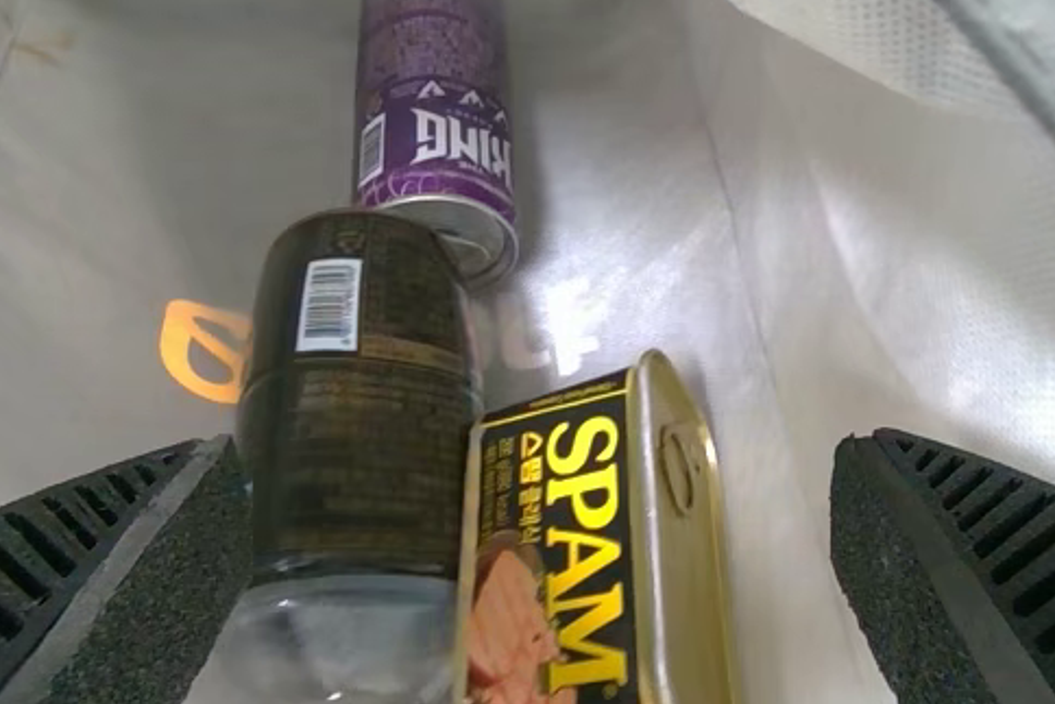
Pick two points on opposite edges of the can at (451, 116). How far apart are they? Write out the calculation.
Physical size ~ 4.7 cm
Edges: (356, 122), (506, 114)
Apparent size = sqrt((506 - 356)**2 + (122 - 114)**2) = 150 px
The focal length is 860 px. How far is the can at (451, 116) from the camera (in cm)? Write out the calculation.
Depth = focal length * physical size / apparent size = 860 * 4.7 / 150 = 26.9 cm
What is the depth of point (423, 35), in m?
0.274
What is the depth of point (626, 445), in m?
0.204
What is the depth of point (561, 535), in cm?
19.8
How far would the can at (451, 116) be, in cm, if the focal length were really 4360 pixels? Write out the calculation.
Depth = focal length * physical size / apparent size = 4360 * 4.7 / 150 = 136.6 cm
